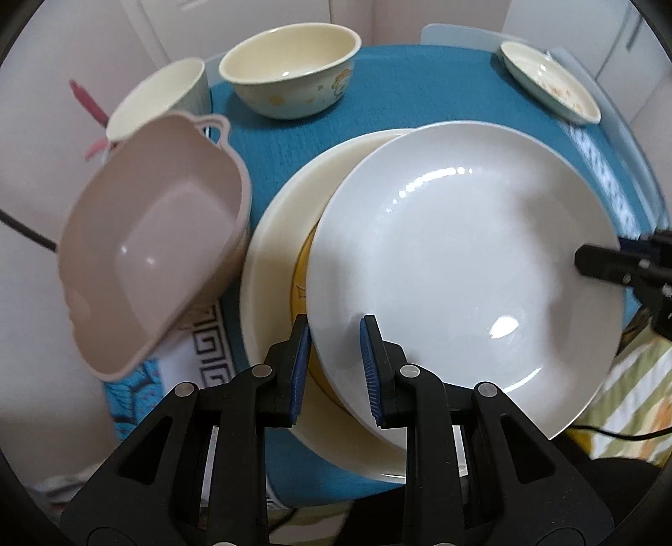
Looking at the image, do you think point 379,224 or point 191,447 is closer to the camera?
point 191,447

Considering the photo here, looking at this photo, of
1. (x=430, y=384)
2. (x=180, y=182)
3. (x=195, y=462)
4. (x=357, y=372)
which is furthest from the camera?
(x=180, y=182)

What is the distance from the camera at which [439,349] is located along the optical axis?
138 millimetres

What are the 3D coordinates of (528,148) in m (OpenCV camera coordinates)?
(0.136, -0.083, 0.131)

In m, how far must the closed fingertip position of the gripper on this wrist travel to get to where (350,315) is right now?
0.011

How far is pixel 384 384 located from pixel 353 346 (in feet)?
0.166

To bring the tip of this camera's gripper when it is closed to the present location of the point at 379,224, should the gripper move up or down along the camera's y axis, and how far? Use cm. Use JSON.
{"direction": "up", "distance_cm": 5.9}

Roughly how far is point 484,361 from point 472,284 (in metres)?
0.050

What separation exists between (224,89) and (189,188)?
16.1 cm

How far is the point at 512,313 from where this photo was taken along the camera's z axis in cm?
13.8

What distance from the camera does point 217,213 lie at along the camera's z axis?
0.201 meters

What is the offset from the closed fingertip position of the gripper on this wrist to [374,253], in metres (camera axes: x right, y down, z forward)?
(0.022, -0.042, 0.019)

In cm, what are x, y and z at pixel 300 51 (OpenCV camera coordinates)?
(-4.4, -25.9, 22.7)

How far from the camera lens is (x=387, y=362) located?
0.086 m

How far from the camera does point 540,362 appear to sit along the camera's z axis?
0.124 m

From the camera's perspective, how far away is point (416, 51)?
249mm

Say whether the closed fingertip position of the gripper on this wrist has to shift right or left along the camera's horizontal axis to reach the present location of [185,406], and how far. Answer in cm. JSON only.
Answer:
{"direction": "left", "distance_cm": 4.5}

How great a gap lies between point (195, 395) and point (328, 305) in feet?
0.257

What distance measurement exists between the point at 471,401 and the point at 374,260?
0.321 feet

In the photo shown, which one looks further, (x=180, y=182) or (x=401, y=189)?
(x=180, y=182)

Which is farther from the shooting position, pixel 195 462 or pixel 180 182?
pixel 180 182

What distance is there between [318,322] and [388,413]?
2.44 inches

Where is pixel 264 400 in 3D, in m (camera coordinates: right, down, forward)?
(-0.023, 0.042, 0.069)

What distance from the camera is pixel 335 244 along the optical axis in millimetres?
137

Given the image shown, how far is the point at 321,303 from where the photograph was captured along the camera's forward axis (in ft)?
0.412

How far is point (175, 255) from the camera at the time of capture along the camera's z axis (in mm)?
193

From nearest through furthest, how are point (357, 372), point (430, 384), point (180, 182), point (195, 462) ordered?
point (195, 462), point (430, 384), point (357, 372), point (180, 182)
